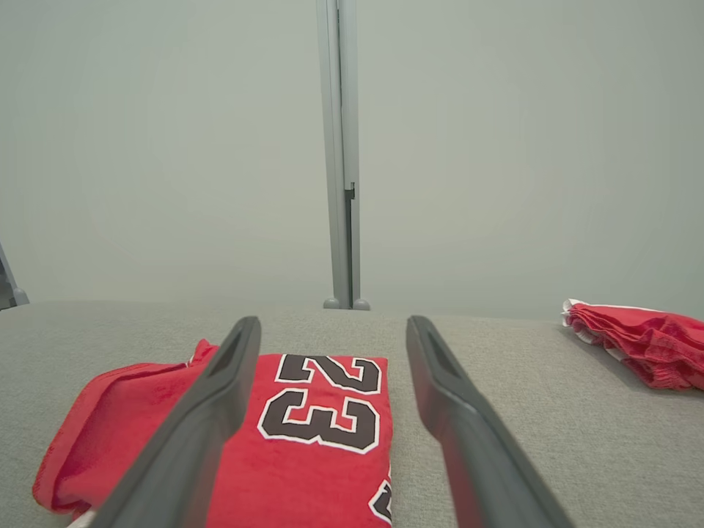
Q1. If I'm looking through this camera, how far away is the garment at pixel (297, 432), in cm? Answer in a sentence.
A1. Along the camera's viewing axis, the garment at pixel (297, 432) is 21.8 cm out.

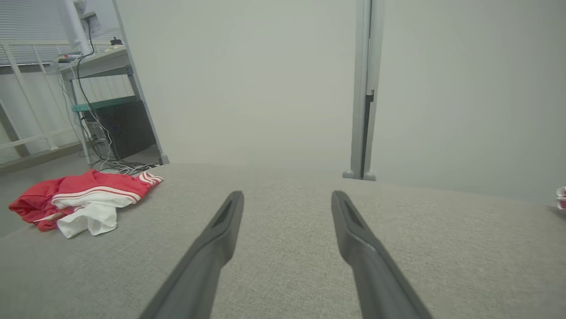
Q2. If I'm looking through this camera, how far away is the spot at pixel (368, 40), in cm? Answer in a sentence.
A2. Along the camera's viewing axis, the spot at pixel (368, 40) is 59.8 cm out.

